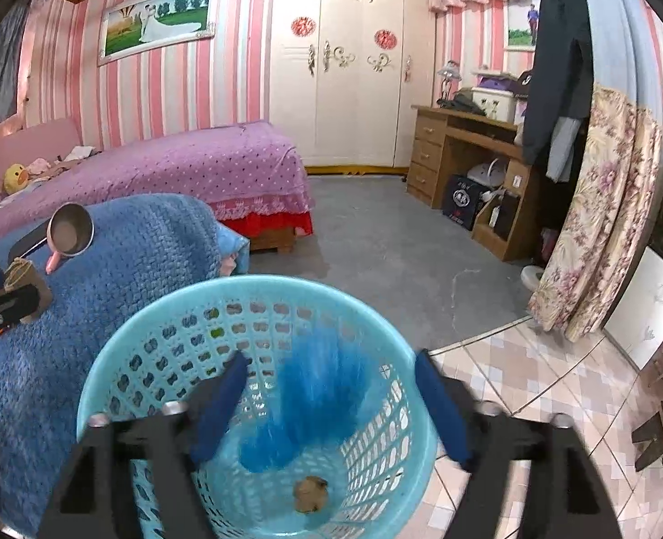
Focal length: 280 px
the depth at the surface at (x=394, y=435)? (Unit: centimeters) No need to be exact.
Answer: 18
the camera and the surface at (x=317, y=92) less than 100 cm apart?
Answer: Nope
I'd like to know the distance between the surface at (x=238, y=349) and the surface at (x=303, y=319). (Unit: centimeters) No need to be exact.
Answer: 8
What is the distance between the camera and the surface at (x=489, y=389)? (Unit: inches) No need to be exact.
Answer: 27
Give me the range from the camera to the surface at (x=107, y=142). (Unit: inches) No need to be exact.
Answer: 82
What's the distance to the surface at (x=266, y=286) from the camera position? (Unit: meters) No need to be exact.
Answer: 0.25
